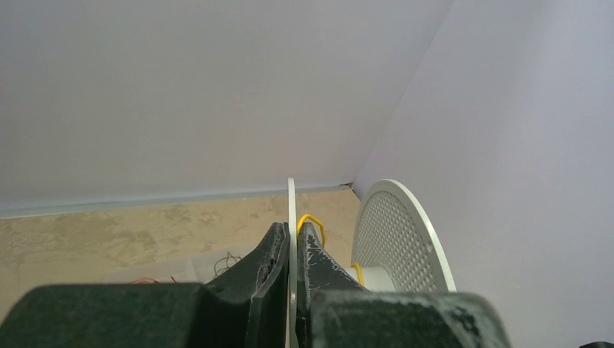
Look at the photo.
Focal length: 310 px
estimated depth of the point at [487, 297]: 78 centimetres
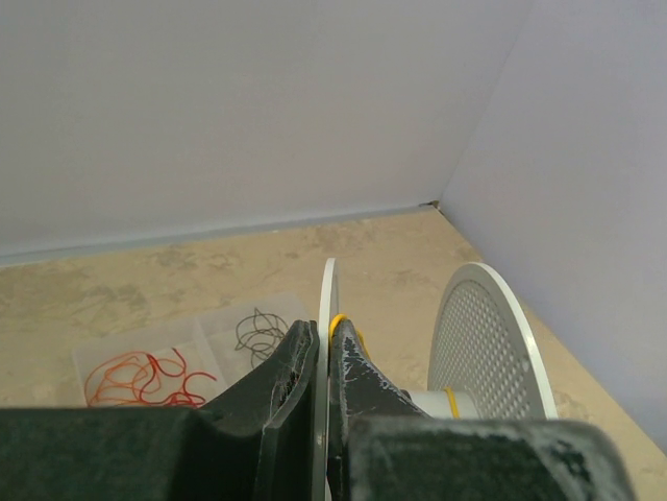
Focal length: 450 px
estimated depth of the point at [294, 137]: 77 centimetres
